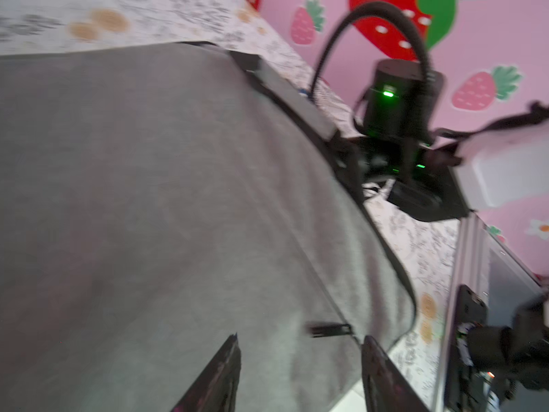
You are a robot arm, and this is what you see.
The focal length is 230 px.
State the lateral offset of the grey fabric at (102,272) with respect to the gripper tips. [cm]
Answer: Left 16.0cm.
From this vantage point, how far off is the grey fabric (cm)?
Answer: 18.0cm.
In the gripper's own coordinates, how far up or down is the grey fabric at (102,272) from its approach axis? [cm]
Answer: Down 3.5cm.
